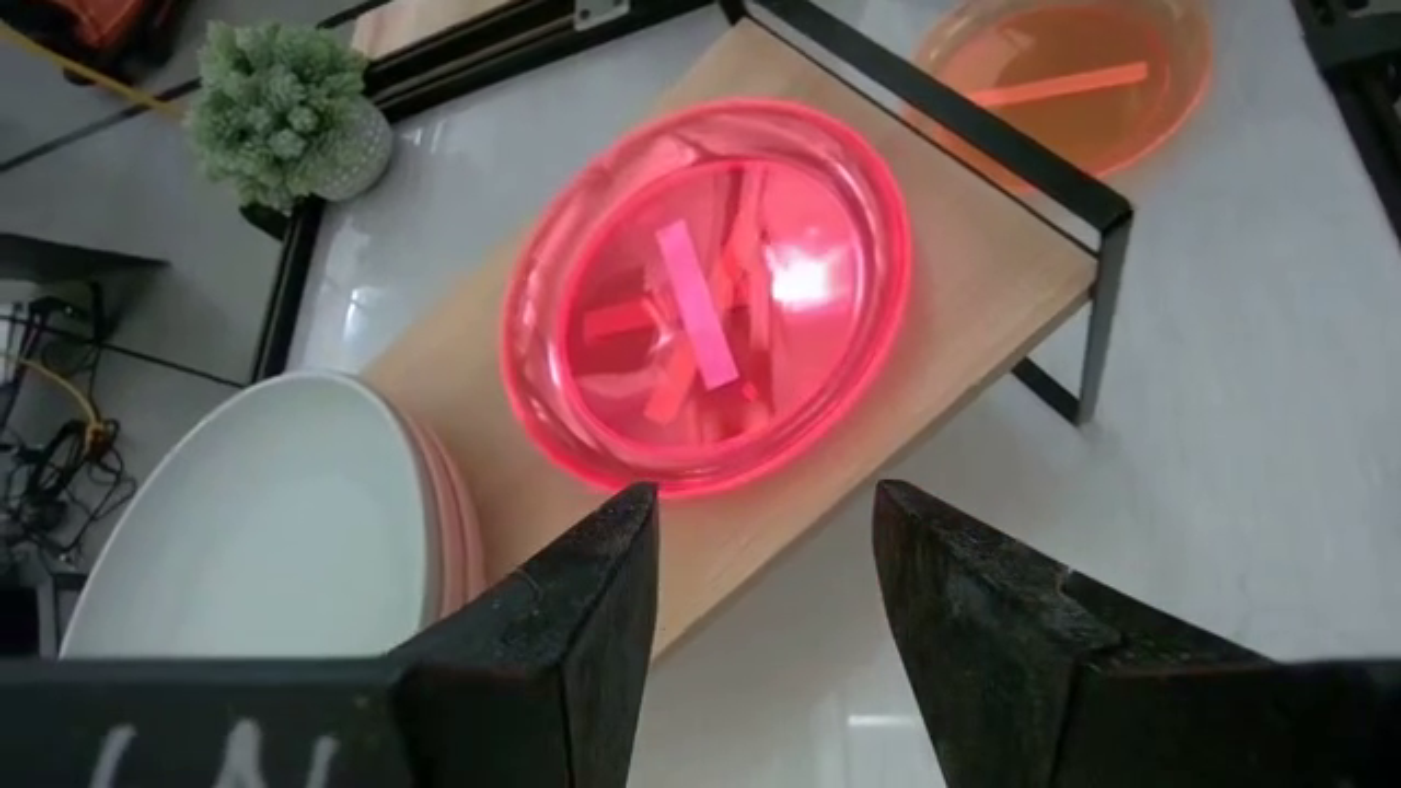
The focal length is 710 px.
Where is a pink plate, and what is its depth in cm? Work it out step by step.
Position in the image: (708, 296)
Endpoints: (550, 455), (864, 141)
Size in pixels = sqrt((864 - 550)^2 + (455 - 141)^2) = 444 px
Real size ≈ 15.6 cm
Distance = focal length * real size / size in pixels = 710 * 15.6 / 444 = 24.9 cm
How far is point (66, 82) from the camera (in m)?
3.253
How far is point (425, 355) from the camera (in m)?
0.318
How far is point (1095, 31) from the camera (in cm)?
40.5
